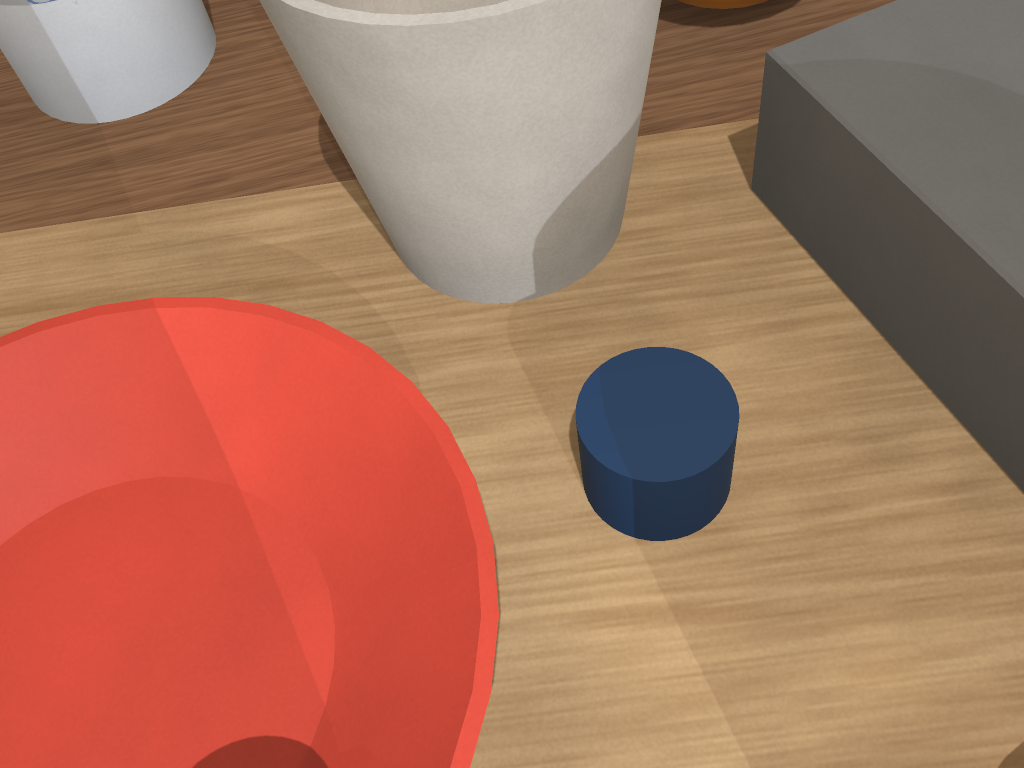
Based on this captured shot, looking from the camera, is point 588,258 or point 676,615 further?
point 588,258

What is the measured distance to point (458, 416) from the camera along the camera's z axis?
0.719 ft

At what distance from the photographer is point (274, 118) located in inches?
11.34

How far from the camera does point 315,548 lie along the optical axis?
0.199 meters

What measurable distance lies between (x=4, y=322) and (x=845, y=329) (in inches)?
8.10

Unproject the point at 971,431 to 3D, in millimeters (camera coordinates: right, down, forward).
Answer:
(93, 10, 201)

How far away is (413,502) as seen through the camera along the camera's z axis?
0.615 feet

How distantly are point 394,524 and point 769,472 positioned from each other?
0.077m

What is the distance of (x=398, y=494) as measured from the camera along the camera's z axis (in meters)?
0.191

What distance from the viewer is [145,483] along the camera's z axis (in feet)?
0.701

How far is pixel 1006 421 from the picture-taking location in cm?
18.9

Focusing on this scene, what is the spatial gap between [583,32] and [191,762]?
146 millimetres

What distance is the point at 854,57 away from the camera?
0.210m

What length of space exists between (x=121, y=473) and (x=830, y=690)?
15.0 cm

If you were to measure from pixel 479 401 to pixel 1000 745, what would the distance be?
0.119 meters

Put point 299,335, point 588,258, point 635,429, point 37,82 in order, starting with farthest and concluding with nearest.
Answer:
point 37,82 > point 588,258 > point 299,335 > point 635,429

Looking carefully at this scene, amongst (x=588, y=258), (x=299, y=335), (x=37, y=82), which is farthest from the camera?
(x=37, y=82)

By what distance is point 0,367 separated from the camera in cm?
21.4

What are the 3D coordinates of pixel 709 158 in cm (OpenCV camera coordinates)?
(5.1, -5.8, 25.7)

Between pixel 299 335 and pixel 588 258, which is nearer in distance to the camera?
pixel 299 335

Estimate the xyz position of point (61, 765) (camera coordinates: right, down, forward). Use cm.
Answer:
(-8.2, 6.9, 18.0)

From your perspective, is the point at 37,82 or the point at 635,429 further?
the point at 37,82

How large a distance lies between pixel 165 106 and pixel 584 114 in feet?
0.534
